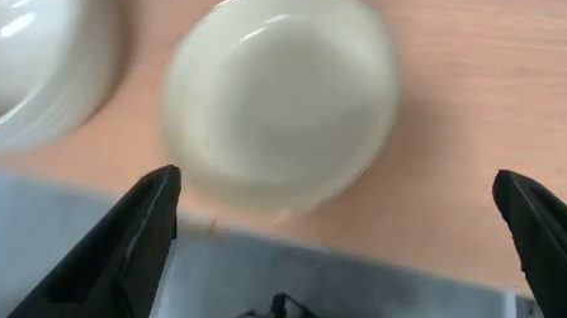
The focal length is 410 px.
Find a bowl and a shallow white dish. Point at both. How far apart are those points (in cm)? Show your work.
Bowl: pixel (13, 43), depth ≈ 30.0 cm
Shallow white dish: pixel (280, 85), depth ≈ 25.9 cm
Gap across the image ≈ 20.4 cm
Depth gap = 30.0 - 25.9 = 4.1 cm
Straight-line distance = √(gap across the image² + depth gap²) = √(20.4² + 4.1²) = 20.8 cm
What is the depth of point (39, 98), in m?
0.231
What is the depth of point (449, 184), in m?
0.219
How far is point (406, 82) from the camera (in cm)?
24.2
